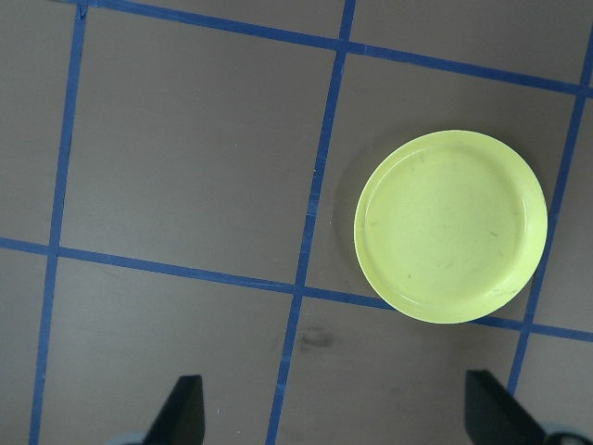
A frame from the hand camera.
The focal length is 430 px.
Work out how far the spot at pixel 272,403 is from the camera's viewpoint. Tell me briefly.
About 44.0 cm from the camera.
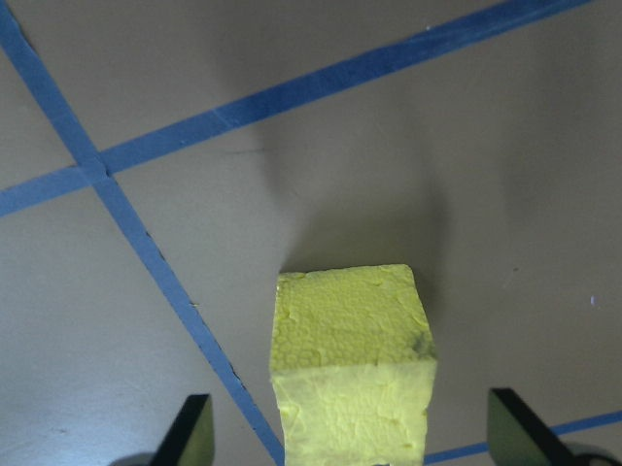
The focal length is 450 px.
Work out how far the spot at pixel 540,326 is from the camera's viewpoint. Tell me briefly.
About 22.2 cm from the camera.
